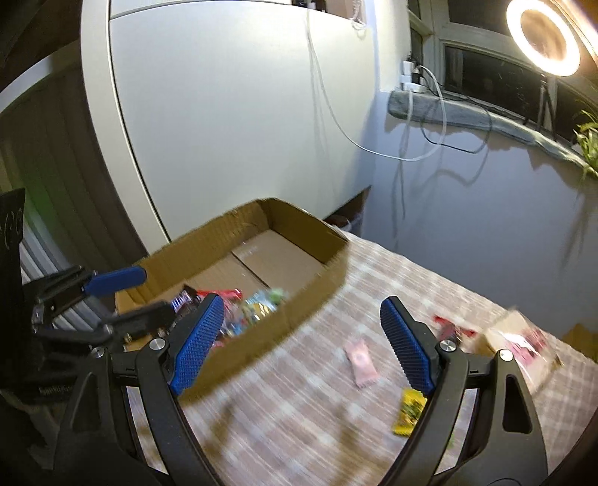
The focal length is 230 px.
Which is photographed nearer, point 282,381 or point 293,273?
point 282,381

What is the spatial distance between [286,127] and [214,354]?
380 millimetres

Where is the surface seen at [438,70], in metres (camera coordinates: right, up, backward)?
(0.746, 0.888, -0.823)

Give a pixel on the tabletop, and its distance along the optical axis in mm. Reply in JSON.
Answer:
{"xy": [336, 411], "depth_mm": 162}

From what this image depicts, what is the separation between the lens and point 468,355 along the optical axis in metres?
0.061

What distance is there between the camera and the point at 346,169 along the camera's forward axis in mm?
595

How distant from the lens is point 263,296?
0.854 ft

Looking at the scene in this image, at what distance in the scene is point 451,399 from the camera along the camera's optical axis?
0.043 meters

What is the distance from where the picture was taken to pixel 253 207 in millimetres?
339

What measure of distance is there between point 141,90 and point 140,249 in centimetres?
31.0

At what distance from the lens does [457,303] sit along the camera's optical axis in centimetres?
23.2

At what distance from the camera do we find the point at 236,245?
0.337 m

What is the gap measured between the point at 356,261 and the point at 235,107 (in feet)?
0.955

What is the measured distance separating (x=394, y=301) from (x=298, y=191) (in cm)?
41.6

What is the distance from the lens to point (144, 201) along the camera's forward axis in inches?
10.12

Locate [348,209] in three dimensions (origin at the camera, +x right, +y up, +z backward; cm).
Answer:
(16.9, 9.5, -79.3)

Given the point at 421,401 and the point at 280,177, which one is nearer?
the point at 421,401

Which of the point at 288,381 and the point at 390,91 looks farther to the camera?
the point at 390,91
